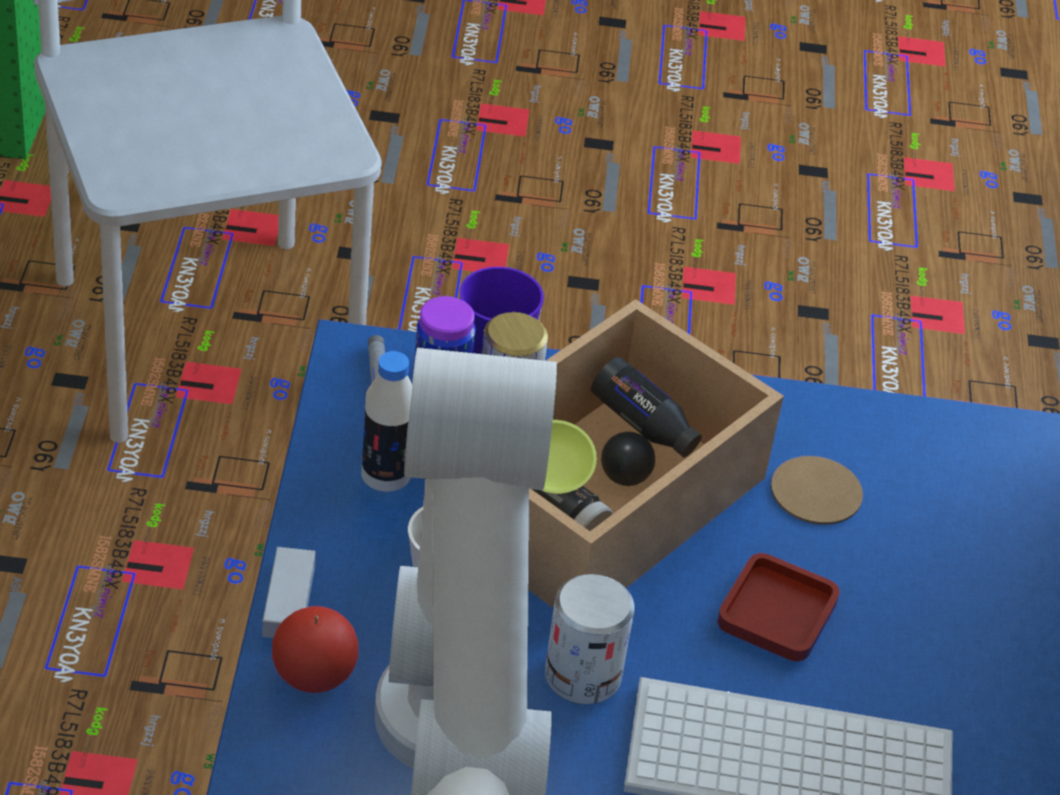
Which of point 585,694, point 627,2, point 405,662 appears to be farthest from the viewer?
point 627,2

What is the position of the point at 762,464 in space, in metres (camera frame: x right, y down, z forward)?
(0.243, 0.070, 2.424)

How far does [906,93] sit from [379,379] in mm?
2392

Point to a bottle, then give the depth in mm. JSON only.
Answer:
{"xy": [645, 406], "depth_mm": 2385}

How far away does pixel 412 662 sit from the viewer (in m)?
2.04

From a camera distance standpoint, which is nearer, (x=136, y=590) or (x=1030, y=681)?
(x=1030, y=681)

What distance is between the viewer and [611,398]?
240.3 centimetres

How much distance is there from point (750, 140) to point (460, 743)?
2.49 metres

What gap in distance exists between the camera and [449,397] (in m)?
1.86

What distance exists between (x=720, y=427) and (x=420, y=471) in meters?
0.63

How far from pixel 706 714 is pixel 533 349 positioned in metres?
0.43

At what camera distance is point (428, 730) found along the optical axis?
1996 mm

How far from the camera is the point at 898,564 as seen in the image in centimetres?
237.8

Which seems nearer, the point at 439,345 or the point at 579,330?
the point at 439,345

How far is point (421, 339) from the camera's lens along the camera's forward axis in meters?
2.37

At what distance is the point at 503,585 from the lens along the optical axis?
192.8 centimetres

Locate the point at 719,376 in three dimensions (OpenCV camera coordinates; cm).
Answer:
(19.6, -2.2, 240.6)

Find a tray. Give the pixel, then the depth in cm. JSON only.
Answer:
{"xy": [778, 607], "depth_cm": 231.5}

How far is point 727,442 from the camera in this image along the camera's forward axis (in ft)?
7.61
